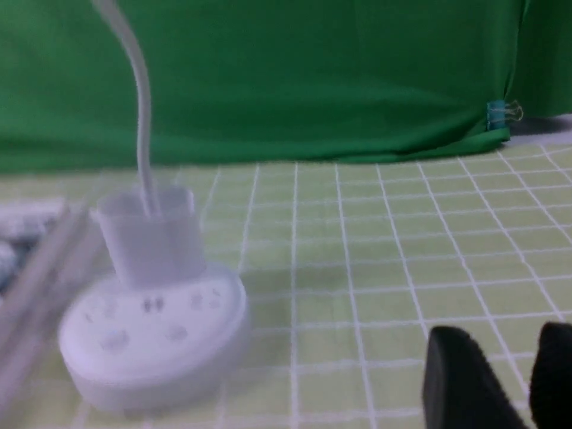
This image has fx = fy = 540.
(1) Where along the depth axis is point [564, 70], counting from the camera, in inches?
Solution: 25.7 in
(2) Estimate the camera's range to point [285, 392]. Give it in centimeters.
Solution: 35.5 cm
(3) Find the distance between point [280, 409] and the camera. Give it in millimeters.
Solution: 343 mm
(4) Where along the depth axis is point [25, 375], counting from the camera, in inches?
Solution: 15.7 in
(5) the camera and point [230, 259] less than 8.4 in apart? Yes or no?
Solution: no
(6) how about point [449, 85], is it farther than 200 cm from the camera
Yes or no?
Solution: no
